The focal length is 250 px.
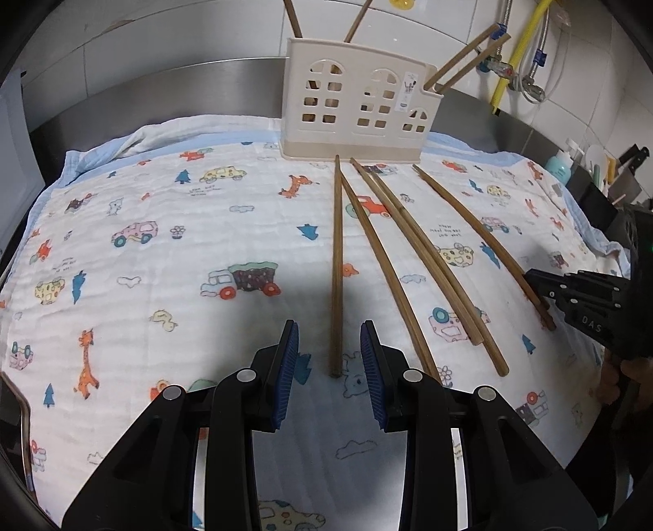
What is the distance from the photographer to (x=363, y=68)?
0.20 meters

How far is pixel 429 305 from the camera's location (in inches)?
6.62

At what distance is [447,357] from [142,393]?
0.620 feet

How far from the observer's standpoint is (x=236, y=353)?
0.423ft

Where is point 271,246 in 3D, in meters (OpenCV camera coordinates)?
(-0.043, -0.013, 0.183)

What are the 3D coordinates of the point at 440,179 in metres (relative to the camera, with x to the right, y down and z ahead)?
(0.148, -0.113, 0.300)

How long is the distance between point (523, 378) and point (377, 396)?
5.79 inches

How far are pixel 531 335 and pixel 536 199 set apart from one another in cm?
34.7

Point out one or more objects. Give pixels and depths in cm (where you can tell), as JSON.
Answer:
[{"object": "beige house-shaped holder", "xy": [359, 106], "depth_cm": 23.5}, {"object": "cartoon-print cloth", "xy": [163, 244], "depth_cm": 16.8}, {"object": "yellow hose", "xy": [518, 53]}, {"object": "teal bottle", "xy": [559, 167]}]

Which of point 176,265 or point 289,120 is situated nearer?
point 176,265

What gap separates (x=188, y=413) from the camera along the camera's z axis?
62 mm

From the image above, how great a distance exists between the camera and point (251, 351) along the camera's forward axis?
13.1 cm

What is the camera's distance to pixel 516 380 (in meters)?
0.13

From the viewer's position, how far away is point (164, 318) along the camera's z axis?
0.13 m

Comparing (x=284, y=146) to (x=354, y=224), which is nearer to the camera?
(x=354, y=224)

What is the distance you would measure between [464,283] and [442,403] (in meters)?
0.15

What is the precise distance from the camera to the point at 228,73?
253 mm

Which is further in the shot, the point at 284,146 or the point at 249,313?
the point at 284,146
